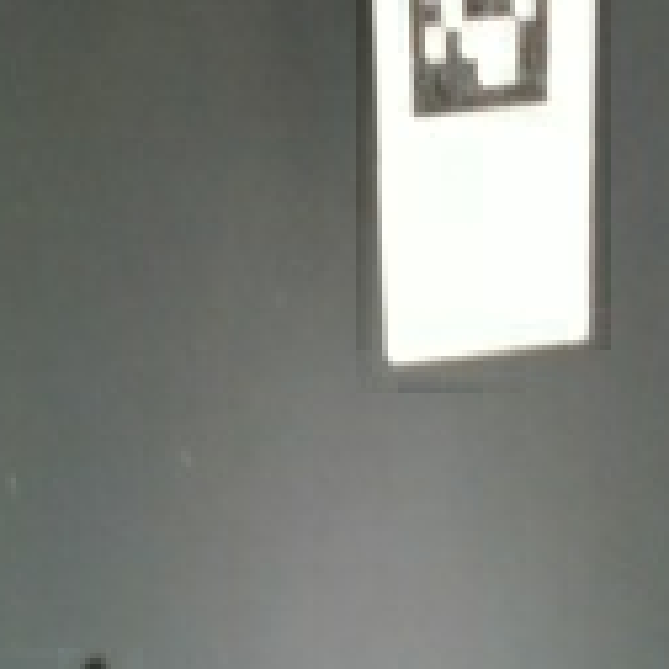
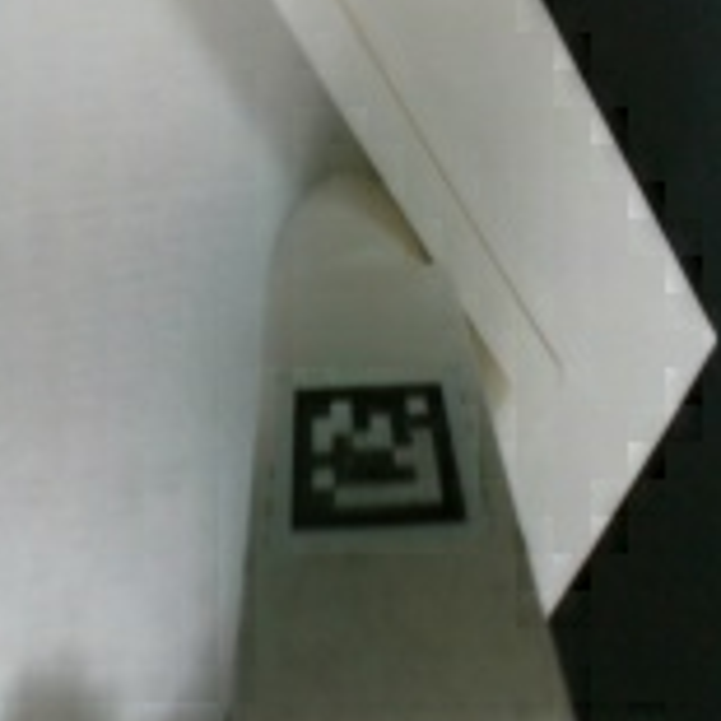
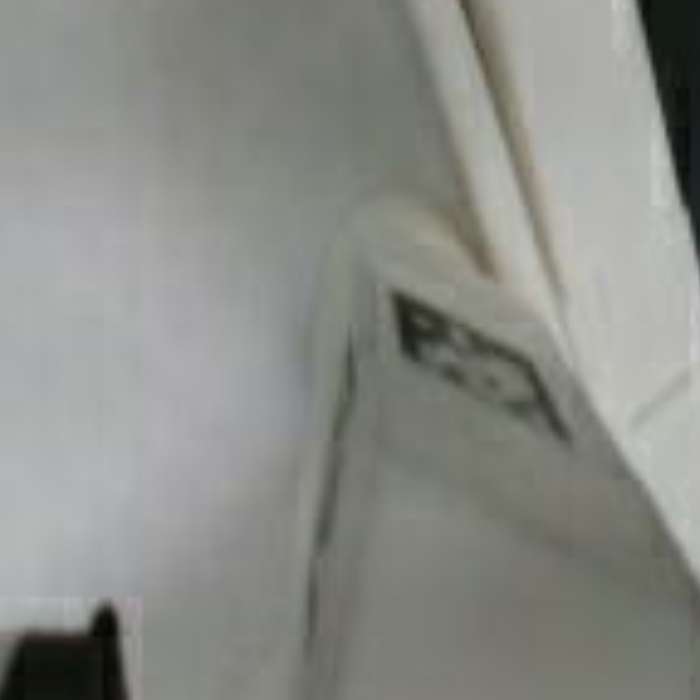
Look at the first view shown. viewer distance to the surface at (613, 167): 14.8cm
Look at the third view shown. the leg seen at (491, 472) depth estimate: 7.0cm
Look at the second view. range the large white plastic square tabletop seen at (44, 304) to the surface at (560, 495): 10.3cm
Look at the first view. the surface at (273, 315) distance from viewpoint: 16.0cm
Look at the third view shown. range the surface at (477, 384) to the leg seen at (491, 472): 1.5cm
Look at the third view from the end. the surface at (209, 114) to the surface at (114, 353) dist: 3.4cm
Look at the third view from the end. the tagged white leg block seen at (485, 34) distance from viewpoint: 11.5cm
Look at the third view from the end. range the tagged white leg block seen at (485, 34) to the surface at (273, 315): 6.0cm
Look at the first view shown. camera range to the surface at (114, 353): 16.5cm
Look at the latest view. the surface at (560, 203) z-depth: 12.1cm
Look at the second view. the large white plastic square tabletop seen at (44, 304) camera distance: 14.6cm
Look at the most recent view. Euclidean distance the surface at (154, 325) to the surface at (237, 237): 1.9cm
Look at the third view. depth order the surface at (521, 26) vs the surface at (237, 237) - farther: The surface at (237, 237)
